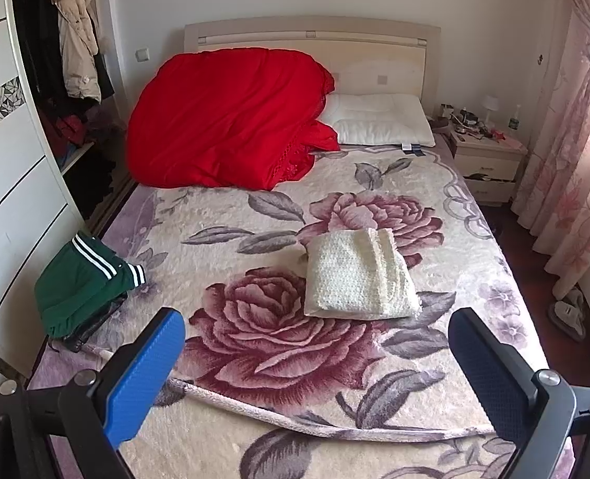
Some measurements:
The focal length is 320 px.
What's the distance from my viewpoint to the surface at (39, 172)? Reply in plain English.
From the lens, the surface at (39, 172) is about 1.045 m away.
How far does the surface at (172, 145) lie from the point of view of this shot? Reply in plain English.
Measured from the camera, the surface at (172, 145) is 1.099 m away.
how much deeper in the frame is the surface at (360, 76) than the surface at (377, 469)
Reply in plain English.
Relative to the camera, the surface at (360, 76) is deeper than the surface at (377, 469) by 0.906 m.
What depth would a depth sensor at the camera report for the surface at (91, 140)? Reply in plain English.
The estimated depth of the surface at (91, 140) from the camera is 1.560 m.
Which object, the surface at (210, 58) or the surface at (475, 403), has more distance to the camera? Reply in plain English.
Of the surface at (210, 58) and the surface at (475, 403), the more distant from the viewpoint is the surface at (210, 58).
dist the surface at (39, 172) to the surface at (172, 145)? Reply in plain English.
As the crow flies, the surface at (39, 172) to the surface at (172, 145) is 0.666 m.
